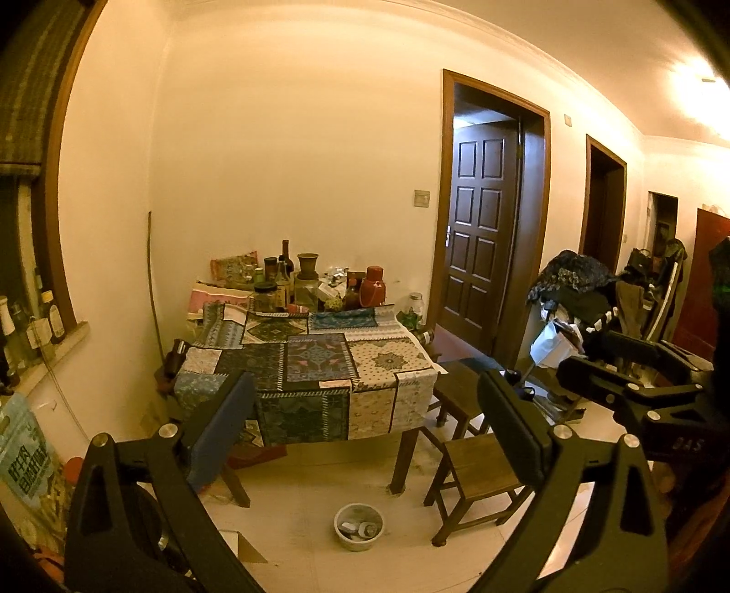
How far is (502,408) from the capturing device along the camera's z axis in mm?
94

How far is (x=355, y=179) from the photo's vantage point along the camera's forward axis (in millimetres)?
1228

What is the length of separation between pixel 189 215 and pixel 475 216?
6.623 ft

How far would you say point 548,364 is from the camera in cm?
135.3

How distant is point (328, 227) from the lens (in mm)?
1278

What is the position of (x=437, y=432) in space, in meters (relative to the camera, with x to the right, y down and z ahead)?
(0.396, 0.761, 1.362)

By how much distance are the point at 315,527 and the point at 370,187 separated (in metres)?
1.513

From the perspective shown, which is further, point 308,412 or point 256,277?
point 256,277

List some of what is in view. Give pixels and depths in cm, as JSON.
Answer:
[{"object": "small round bin", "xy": [358, 527], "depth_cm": 76.0}, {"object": "table", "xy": [320, 361], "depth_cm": 78.6}, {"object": "open doorway", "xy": [484, 228], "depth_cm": 204.2}]

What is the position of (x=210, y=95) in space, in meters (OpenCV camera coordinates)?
(-0.718, -0.921, 0.902)

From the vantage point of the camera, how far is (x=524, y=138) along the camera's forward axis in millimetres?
1518

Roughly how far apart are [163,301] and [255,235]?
0.615 m

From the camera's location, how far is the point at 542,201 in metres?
1.501

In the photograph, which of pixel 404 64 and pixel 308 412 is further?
pixel 404 64

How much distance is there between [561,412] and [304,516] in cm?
158.3

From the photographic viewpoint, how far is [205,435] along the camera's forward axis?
7.3 centimetres

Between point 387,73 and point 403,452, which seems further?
point 387,73

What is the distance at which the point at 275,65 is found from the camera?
93.1 centimetres
